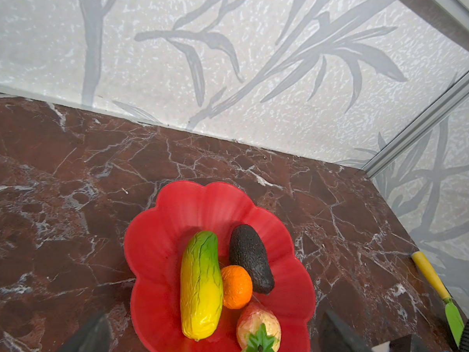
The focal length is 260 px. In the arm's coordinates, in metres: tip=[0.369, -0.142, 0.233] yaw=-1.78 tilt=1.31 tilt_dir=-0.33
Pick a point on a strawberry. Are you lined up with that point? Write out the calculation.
Strawberry: pixel (257, 328)
Spot straight below the gripper: below the picture
Error right in the picture ≈ 0.131 m
Error up in the picture ≈ 0.068 m
Picture right, in the arm's axes = (cos(yaw), sin(yaw)) = (cos(-1.78), sin(-1.78)) = (-0.208, -0.978)
Picture up, in the arm's axes = (-sin(yaw), cos(yaw)) = (0.978, -0.208)
Move = error right × picture right + error up × picture up = 0.131 × (-0.208, -0.978) + 0.068 × (0.978, -0.208) = (0.039, -0.142) m
New position = tip + move = (0.369, -0.142) + (0.039, -0.142) = (0.408, -0.284) m
Length of the move = √(0.039² + (-0.142)²) = 0.147 m
Lined up (within 0.02 m)? 0.147 ≥ 0.02, so no
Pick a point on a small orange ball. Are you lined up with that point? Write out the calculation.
Small orange ball: pixel (236, 280)
Spot straight below the gripper: below the picture
Error right in the picture ≈ 0.114 m
Error up in the picture ≈ 0.120 m
Picture right, in the arm's axes = (cos(yaw), sin(yaw)) = (cos(-1.78), sin(-1.78)) = (-0.208, -0.978)
Picture up, in the arm's axes = (-sin(yaw), cos(yaw)) = (0.978, -0.208)
Move = error right × picture right + error up × picture up = 0.114 × (-0.208, -0.978) + 0.120 × (0.978, -0.208) = (0.094, -0.136) m
New position = tip + move = (0.369, -0.142) + (0.094, -0.136) = (0.463, -0.278) m
Length of the move = √(0.094² + (-0.136)²) = 0.165 m
Lined up (within 0.02 m)? 0.165 ≥ 0.02, so no
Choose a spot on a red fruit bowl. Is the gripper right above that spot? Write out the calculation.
Red fruit bowl: pixel (192, 208)
Spot straight below the gripper: below the picture
Error right in the picture ≈ 0.055 m
Error up in the picture ≈ 0.213 m
Picture right, in the arm's axes = (cos(yaw), sin(yaw)) = (cos(-1.78), sin(-1.78)) = (-0.208, -0.978)
Picture up, in the arm's axes = (-sin(yaw), cos(yaw)) = (0.978, -0.208)
Move = error right × picture right + error up × picture up = 0.055 × (-0.208, -0.978) + 0.213 × (0.978, -0.208) = (0.197, -0.098) m
New position = tip + move = (0.369, -0.142) + (0.197, -0.098) = (0.566, -0.240) m
Length of the move = √(0.197² + (-0.098)²) = 0.220 m
Lined up (within 0.02 m)? 0.220 ≥ 0.02, so no
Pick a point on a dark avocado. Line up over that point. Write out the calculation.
Dark avocado: pixel (247, 245)
Spot straight below the gripper: below the picture
Error right in the picture ≈ 0.133 m
Error up in the picture ≈ 0.168 m
Picture right, in the arm's axes = (cos(yaw), sin(yaw)) = (cos(-1.78), sin(-1.78)) = (-0.208, -0.978)
Picture up, in the arm's axes = (-sin(yaw), cos(yaw)) = (0.978, -0.208)
Move = error right × picture right + error up × picture up = 0.133 × (-0.208, -0.978) + 0.168 × (0.978, -0.208) = (0.137, -0.165) m
New position = tip + move = (0.369, -0.142) + (0.137, -0.165) = (0.506, -0.307) m
Length of the move = √(0.137² + (-0.165)²) = 0.214 m
Lined up to begin with (within 0.02 m)? 0.214 ≥ 0.02, so no
